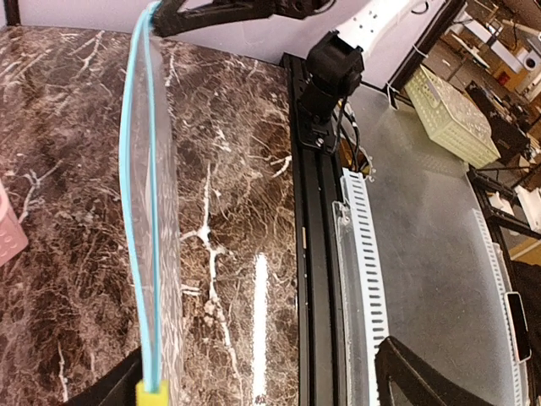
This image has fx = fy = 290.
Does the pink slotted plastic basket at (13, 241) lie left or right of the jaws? left
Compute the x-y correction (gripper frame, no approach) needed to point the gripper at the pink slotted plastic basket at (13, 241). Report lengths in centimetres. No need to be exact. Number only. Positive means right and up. [-25, -3]
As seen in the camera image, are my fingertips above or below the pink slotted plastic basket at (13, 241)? below
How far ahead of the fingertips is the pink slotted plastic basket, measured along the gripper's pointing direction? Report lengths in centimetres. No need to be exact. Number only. 11
